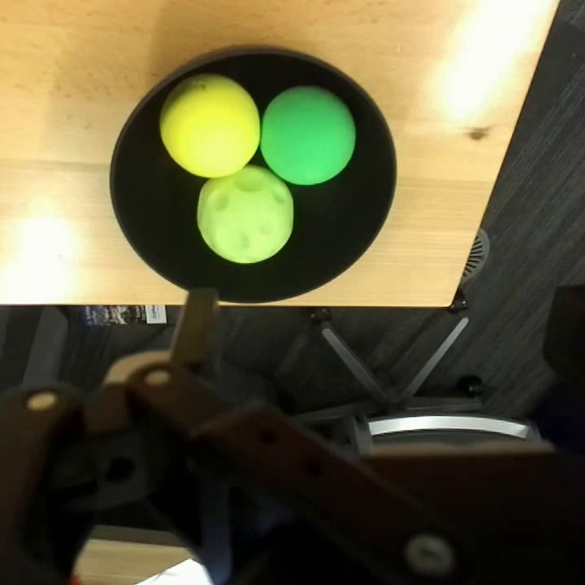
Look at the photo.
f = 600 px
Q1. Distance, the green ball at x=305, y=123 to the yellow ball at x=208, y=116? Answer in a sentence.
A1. Between the green ball at x=305, y=123 and the yellow ball at x=208, y=116, the distance is 5.7 cm.

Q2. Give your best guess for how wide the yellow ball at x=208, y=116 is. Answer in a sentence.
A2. Side to side, the width of the yellow ball at x=208, y=116 is about 5.8 cm.

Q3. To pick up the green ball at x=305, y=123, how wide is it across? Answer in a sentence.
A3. The estimated width of the green ball at x=305, y=123 is 5.7 cm.

